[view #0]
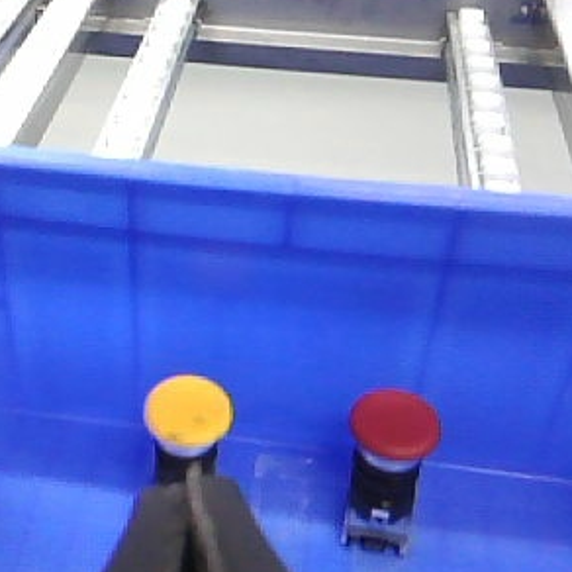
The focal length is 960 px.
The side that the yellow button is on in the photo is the left.
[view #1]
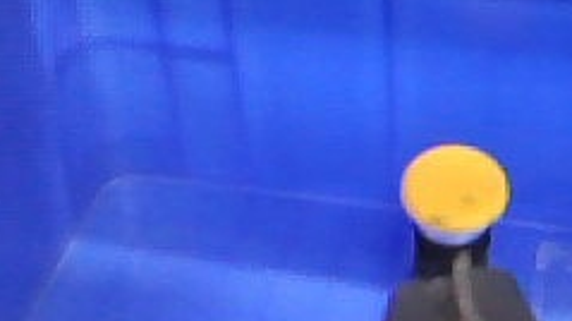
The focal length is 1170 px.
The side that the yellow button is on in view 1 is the right.
